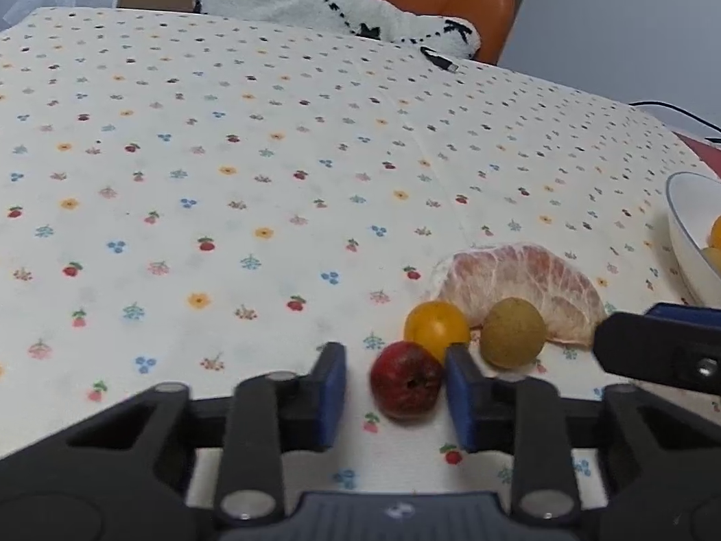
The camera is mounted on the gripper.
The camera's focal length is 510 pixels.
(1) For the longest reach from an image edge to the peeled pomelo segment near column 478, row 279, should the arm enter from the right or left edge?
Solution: left
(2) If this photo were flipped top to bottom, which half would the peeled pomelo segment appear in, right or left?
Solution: right
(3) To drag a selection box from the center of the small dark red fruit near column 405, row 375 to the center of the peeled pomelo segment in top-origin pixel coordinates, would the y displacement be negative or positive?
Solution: negative
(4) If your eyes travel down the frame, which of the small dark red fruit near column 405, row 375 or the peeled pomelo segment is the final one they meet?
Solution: the small dark red fruit
